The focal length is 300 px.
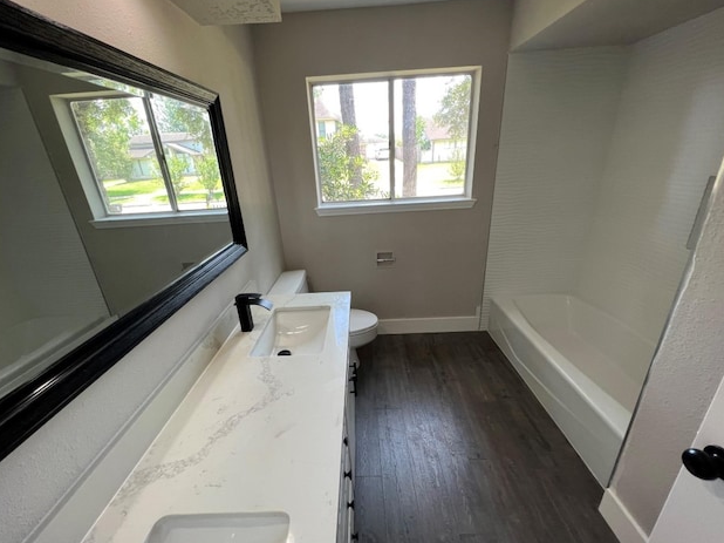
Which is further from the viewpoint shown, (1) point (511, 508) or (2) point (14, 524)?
(1) point (511, 508)

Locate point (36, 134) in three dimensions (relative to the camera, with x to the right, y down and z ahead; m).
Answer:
(-0.67, -0.28, 0.60)

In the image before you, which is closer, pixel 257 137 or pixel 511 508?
pixel 511 508

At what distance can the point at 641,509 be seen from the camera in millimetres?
1198

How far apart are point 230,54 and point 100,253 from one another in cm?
147

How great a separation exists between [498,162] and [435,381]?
5.57 ft

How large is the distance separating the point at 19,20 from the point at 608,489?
2.40 m

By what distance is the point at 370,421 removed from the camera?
1873mm

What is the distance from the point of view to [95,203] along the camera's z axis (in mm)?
737

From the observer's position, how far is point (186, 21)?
3.97ft

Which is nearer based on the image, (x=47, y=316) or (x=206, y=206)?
(x=47, y=316)

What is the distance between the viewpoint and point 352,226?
2.44 meters

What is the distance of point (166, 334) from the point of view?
968mm

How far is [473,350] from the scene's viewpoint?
8.24ft

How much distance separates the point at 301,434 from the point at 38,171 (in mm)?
870

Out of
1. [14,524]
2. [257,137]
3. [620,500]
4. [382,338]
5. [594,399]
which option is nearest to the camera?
[14,524]

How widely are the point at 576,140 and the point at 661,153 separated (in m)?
0.49

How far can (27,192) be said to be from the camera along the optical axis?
58 centimetres

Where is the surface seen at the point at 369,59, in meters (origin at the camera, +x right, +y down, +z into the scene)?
(0.05, -1.45, 2.03)

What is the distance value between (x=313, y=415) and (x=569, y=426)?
1.60 meters

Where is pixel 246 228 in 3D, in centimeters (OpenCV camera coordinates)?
(-67, -25, 171)

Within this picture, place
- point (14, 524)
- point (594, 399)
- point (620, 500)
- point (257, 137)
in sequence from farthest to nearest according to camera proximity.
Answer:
1. point (257, 137)
2. point (594, 399)
3. point (620, 500)
4. point (14, 524)

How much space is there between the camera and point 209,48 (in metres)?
1.40
